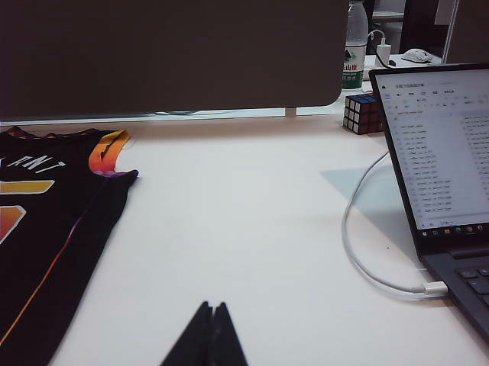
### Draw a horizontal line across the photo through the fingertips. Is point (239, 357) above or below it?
Below.

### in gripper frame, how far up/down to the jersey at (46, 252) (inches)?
6.4 inches down.

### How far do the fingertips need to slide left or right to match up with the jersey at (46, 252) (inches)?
7.9 inches to the left.

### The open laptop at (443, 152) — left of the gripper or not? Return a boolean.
False

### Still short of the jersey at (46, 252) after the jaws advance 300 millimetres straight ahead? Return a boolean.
False

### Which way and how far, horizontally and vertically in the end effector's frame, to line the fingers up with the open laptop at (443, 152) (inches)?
8.3 inches to the right, then 3.4 inches down.

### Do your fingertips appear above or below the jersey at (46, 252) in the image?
Below.

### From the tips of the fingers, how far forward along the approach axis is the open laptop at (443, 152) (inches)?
Approximately 10.8 inches.

